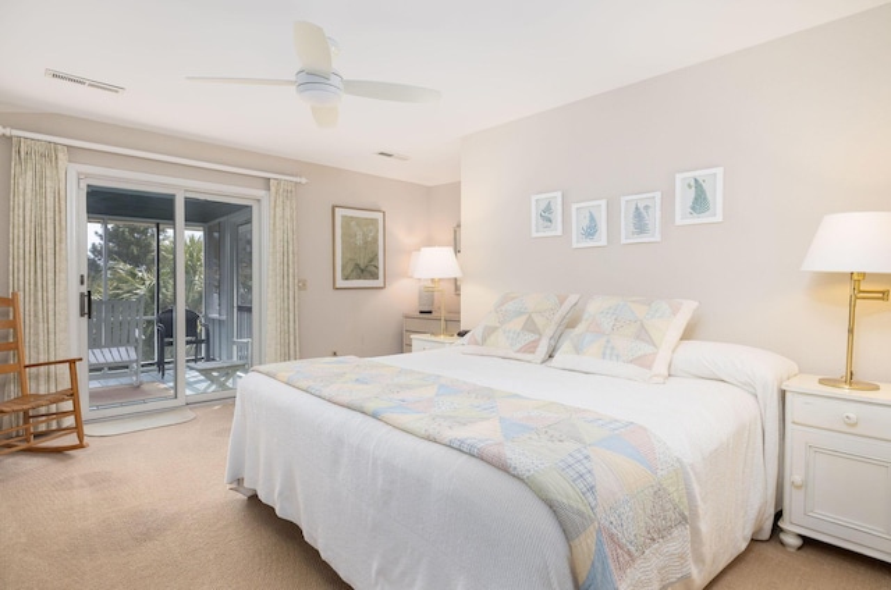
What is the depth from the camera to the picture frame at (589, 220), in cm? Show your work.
Opposite edges: (590, 201), (589, 247)
Actual size across the line of sight ≈ 32.2 cm
Apparent size = sqrt((590 - 589)^2 + (247 - 201)^2) = 46 px
Focal length ≈ 470 px
Distance from the camera = focal length * actual size / apparent size = 470 * 32.2 / 46 = 329.0 cm
